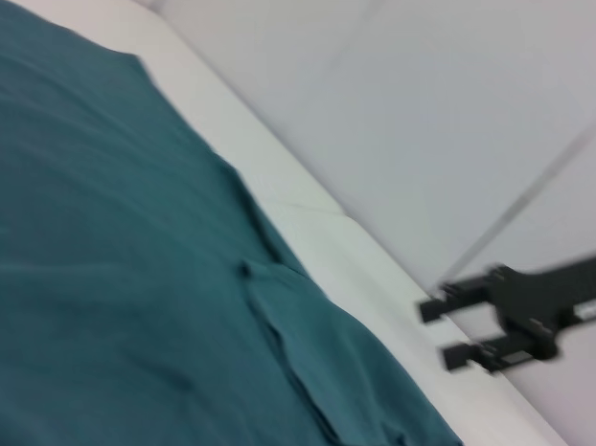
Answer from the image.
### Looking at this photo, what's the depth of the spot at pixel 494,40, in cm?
Somewhere near 85.3 centimetres.

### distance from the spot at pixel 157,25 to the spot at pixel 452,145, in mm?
approx 589 millimetres

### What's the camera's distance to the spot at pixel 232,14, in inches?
That's 42.9 inches.

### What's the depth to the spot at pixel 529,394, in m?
I'd say 0.821 metres.

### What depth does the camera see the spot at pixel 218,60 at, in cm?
Roughly 110.8 centimetres.

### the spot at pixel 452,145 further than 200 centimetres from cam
No

